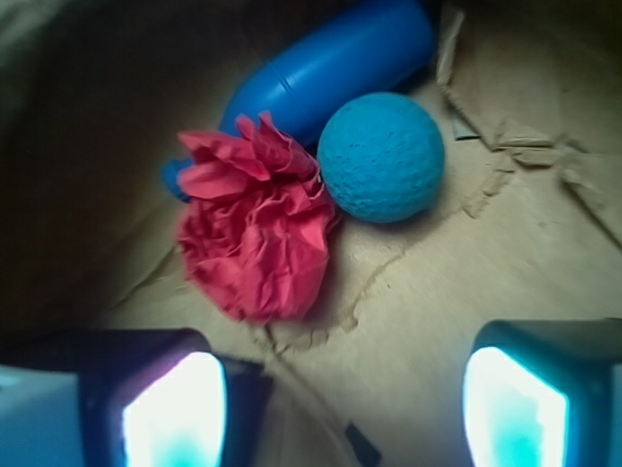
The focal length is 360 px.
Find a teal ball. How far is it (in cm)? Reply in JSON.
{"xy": [381, 155], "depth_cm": 10.1}
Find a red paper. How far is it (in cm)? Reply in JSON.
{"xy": [259, 218], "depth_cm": 10.6}
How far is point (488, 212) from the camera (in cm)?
11.9
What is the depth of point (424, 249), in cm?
12.1
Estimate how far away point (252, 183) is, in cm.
11.2
